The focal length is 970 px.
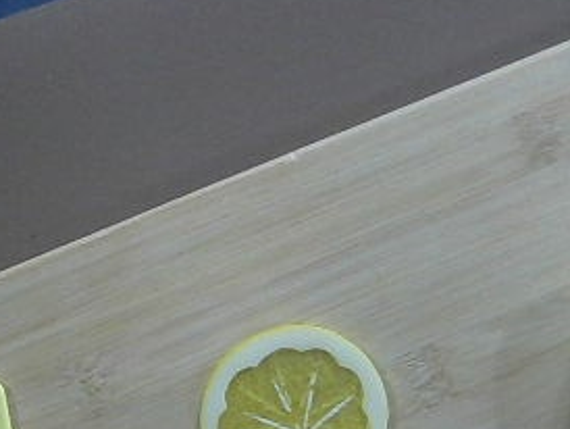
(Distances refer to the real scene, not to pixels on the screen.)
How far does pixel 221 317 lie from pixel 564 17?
0.16m

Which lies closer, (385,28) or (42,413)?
(42,413)

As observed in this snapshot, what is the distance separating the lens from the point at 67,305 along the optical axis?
0.976ft

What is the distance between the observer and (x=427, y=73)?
33.6 centimetres

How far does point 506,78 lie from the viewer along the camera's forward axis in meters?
0.33

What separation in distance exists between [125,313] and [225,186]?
5.1 centimetres

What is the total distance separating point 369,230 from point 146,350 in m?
0.08

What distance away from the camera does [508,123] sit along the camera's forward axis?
0.32 metres

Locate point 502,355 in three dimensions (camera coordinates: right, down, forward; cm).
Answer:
(6.8, 4.5, 32.1)

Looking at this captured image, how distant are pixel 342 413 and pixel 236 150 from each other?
9.1 cm

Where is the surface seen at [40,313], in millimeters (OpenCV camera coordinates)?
(-76, 31, 296)

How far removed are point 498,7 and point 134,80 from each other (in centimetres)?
12.5

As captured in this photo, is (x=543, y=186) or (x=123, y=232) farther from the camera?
(x=543, y=186)

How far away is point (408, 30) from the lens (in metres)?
0.34

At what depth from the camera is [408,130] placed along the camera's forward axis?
31.9 cm

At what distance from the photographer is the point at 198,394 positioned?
30.3 centimetres

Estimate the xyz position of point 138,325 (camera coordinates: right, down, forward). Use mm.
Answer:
(-46, 35, 301)

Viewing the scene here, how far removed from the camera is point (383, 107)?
0.33 metres

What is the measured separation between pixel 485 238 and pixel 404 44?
7.0cm

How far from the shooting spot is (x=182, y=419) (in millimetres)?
302

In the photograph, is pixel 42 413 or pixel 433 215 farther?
pixel 433 215
